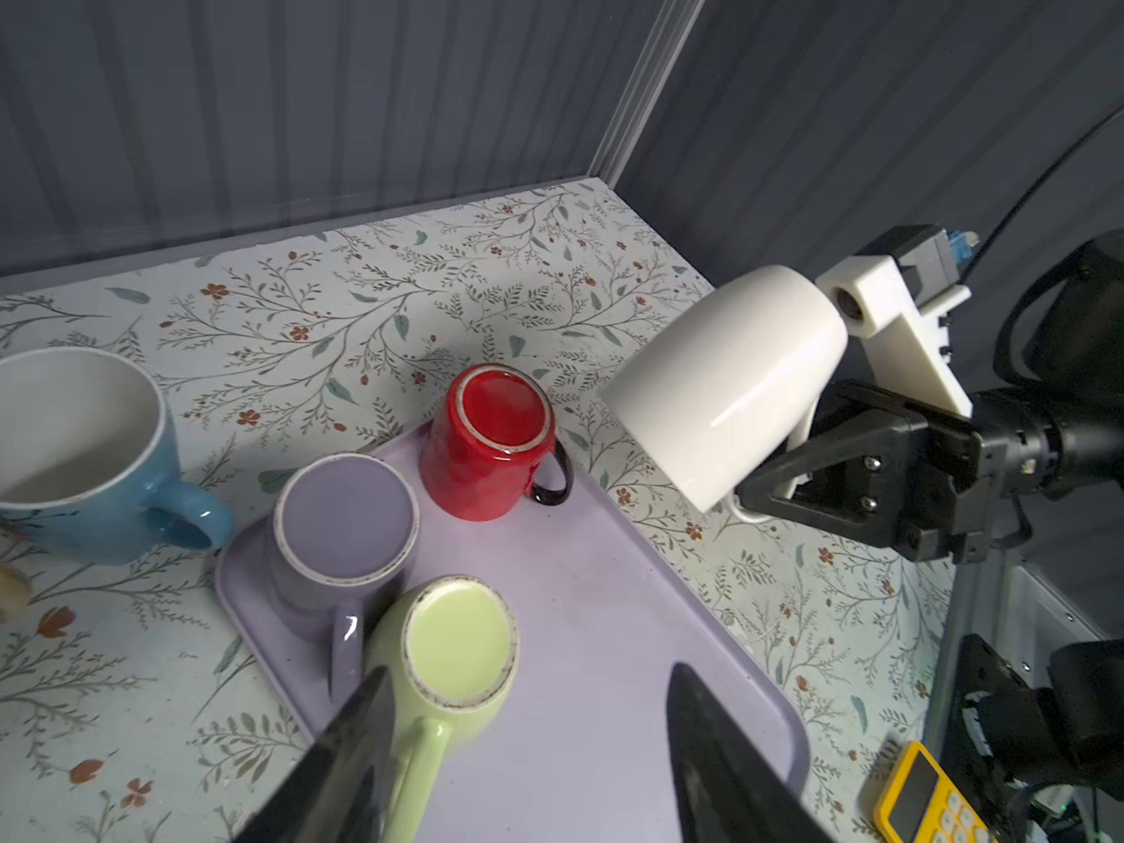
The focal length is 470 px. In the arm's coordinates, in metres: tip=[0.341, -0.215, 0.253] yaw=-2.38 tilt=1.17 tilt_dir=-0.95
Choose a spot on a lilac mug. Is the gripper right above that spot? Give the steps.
Lilac mug: pixel (343, 531)
Going straight down, the gripper lands at: (413, 771)
Error right in the picture ~ -0.053 m
Error up in the picture ~ 0.097 m
Picture right, in the arm's axes = (cos(yaw), sin(yaw)) = (cos(-2.38), sin(-2.38)) = (-0.724, -0.690)
Picture up, in the arm's axes = (-sin(yaw), cos(yaw)) = (0.690, -0.724)
Move = error right * picture right + error up * picture up = -0.053 * (-0.724, -0.690) + 0.097 * (0.690, -0.724) = (0.105, -0.034) m
Goal = tip + move = (0.341, -0.215) + (0.105, -0.034) = (0.446, -0.249) m
Distance to move = sqrt(0.105**2 + (-0.034)**2) = 0.110 m
Lined up (within 0.02 m)? 0.110 >= 0.02, so no
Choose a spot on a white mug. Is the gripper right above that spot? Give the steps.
White mug: pixel (713, 393)
Going straight down, the gripper lands at: (413, 771)
Error right in the picture ~ 0.097 m
Error up in the picture ~ 0.122 m
Picture right, in the arm's axes = (cos(yaw), sin(yaw)) = (cos(-2.38), sin(-2.38)) = (-0.724, -0.690)
Picture up, in the arm's axes = (-sin(yaw), cos(yaw)) = (0.690, -0.724)
Move = error right * picture right + error up * picture up = 0.097 * (-0.724, -0.690) + 0.122 * (0.690, -0.724) = (0.014, -0.155) m
Goal = tip + move = (0.341, -0.215) + (0.014, -0.155) = (0.355, -0.370) m
Distance to move = sqrt(0.014**2 + (-0.155)**2) = 0.156 m
Lined up (within 0.02 m)? 0.156 >= 0.02, so no
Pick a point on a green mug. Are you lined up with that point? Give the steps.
Green mug: pixel (446, 636)
Going straight down, the gripper lands at: (413, 771)
Error right in the picture ~ 0.006 m
Error up in the picture ~ 0.048 m
Picture right, in the arm's axes = (cos(yaw), sin(yaw)) = (cos(-2.38), sin(-2.38)) = (-0.724, -0.690)
Picture up, in the arm's axes = (-sin(yaw), cos(yaw)) = (0.690, -0.724)
Move = error right * picture right + error up * picture up = 0.006 * (-0.724, -0.690) + 0.048 * (0.690, -0.724) = (0.029, -0.039) m
Goal = tip + move = (0.341, -0.215) + (0.029, -0.039) = (0.370, -0.254) m
Distance to move = sqrt(0.029**2 + (-0.039)**2) = 0.049 m
Lined up (within 0.02 m)? 0.049 >= 0.02, so no
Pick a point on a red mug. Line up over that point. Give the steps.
Red mug: pixel (493, 431)
Going straight down, the gripper lands at: (413, 771)
Error right in the picture ~ 0.028 m
Error up in the picture ~ 0.178 m
Picture right, in the arm's axes = (cos(yaw), sin(yaw)) = (cos(-2.38), sin(-2.38)) = (-0.724, -0.690)
Picture up, in the arm's axes = (-sin(yaw), cos(yaw)) = (0.690, -0.724)
Move = error right * picture right + error up * picture up = 0.028 * (-0.724, -0.690) + 0.178 * (0.690, -0.724) = (0.103, -0.148) m
Goal = tip + move = (0.341, -0.215) + (0.103, -0.148) = (0.444, -0.363) m
Distance to move = sqrt(0.103**2 + (-0.148)**2) = 0.180 m
Lined up already (within 0.02 m)? 0.180 >= 0.02, so no
